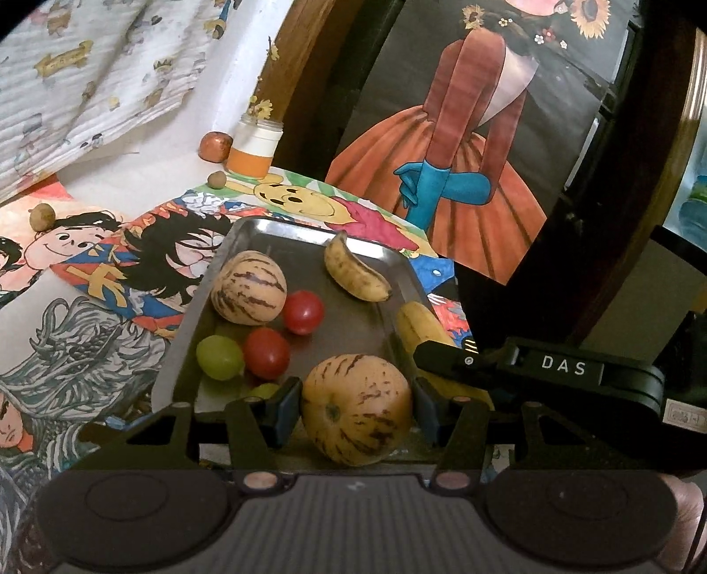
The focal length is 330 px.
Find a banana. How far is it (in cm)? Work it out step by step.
Location: (347, 270)
Edges: (339, 285), (365, 264)
Size in the image = √((365 − 339)² + (285 − 264)²) = 33 px
Real size ≈ 3.1 cm
Distance = focal length × real size ÷ size in the image = 330 × 3.1 ÷ 33 = 31.0 cm
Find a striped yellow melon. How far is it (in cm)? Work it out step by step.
Location: (248, 292)
Edges: (234, 323), (267, 256)
Size in the image = √((267 − 234)² + (323 − 256)²) = 75 px
Real size ≈ 4.9 cm
Distance = focal length × real size ÷ size in the image = 330 × 4.9 ÷ 75 = 21.6 cm
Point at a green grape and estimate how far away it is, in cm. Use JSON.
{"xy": [219, 355], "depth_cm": 16.9}
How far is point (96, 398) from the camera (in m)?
0.124
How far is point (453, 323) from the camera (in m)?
0.344
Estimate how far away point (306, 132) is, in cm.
75.1
